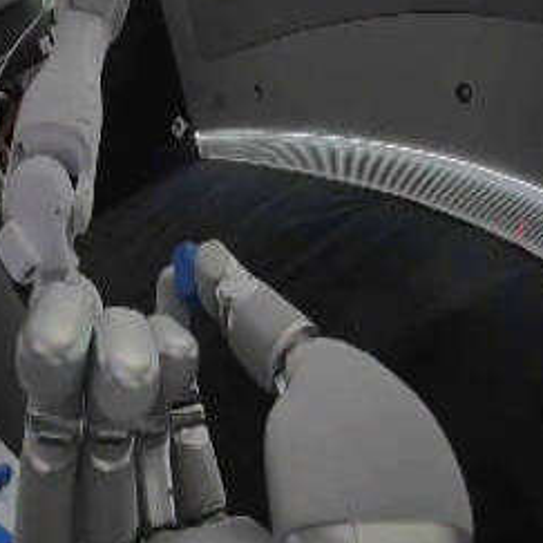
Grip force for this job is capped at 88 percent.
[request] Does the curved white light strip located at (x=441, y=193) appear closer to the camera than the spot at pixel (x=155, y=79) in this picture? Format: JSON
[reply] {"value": true}
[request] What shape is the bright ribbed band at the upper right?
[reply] It is a long, curved arc.
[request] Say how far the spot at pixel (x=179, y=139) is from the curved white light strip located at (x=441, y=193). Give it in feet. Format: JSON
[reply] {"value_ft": 9.0}
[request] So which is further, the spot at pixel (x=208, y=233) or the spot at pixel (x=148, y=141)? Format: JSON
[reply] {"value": "spot at pixel (x=148, y=141)"}
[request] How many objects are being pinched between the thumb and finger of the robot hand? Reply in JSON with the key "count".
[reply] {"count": 1}
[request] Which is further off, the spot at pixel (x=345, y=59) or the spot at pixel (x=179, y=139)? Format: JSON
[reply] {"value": "spot at pixel (x=179, y=139)"}
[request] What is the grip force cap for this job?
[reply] 88 percent
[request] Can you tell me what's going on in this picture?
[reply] A grey robotic hand in the foreground is pinching a small blue object between its thumb and a finger. Behind it is a dark surface, with a pale robot arm at the upper left. A bright, ribbed curved band runs along the edge of a grey panel at the upper right.
